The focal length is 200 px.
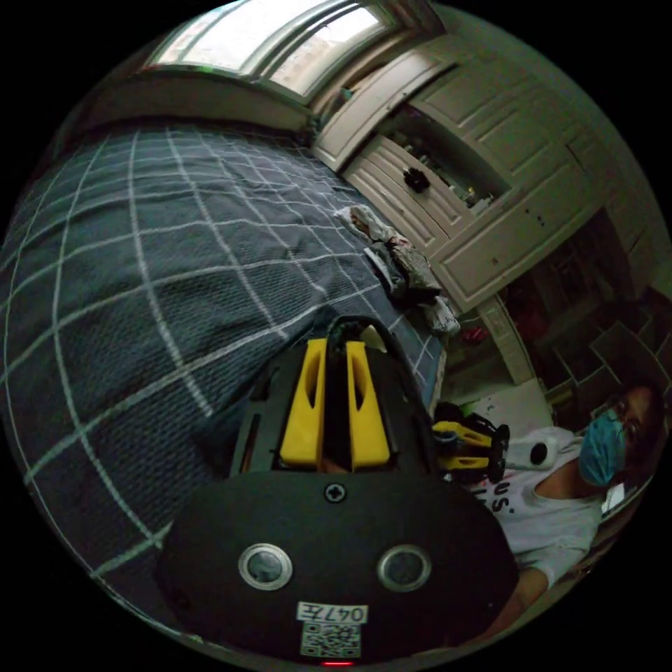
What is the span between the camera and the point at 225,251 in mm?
494

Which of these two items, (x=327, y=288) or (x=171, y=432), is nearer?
(x=171, y=432)

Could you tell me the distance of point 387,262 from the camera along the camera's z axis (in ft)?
3.42

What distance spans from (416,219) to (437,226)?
0.20 metres

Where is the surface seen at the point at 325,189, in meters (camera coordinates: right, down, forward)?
(-0.101, -1.269, 1.351)

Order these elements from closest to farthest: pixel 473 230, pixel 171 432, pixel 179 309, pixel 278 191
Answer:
pixel 171 432, pixel 179 309, pixel 278 191, pixel 473 230

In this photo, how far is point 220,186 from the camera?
0.61 metres

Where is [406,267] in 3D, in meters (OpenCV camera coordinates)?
(0.361, -0.393, 0.966)

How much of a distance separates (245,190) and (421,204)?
156.3 cm

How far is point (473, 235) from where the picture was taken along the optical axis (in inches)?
54.29

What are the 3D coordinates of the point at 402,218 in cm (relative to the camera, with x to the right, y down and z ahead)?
(63.2, -120.2, 164.7)

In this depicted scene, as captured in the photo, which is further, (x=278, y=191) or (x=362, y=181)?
(x=362, y=181)

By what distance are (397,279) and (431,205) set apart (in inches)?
46.51

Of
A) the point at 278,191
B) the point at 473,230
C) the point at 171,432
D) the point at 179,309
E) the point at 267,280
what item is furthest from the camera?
the point at 473,230

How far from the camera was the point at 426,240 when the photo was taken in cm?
163.7

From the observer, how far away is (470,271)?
1553 mm

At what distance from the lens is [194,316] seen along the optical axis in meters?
0.36

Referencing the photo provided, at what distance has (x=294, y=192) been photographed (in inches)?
39.22

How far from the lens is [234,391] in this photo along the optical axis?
356mm

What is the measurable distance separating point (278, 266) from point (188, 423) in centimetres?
53.0

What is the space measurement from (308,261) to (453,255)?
5.070 ft

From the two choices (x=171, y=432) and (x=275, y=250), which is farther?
(x=275, y=250)

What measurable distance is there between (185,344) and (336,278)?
0.63 metres
